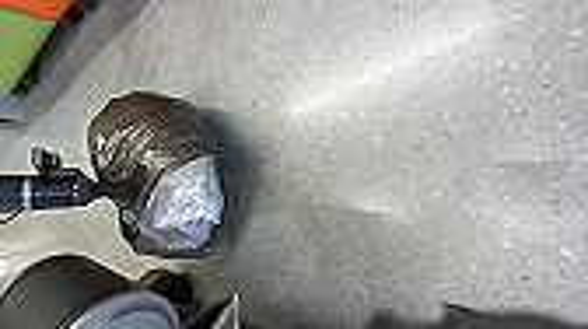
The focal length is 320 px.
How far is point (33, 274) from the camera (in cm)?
36.9
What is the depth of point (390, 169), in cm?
48.1
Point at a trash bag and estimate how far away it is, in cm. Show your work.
Location: (152, 141)
Edge pixels: (127, 95), (198, 255)
Span in the image = sqrt((198 - 127)^2 + (255 - 95)^2) = 175 px
True span ≈ 32.5 cm
Depth = focal length * true span / span in the image = 320 * 32.5 / 175 = 59.4 cm
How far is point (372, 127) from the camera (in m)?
0.50
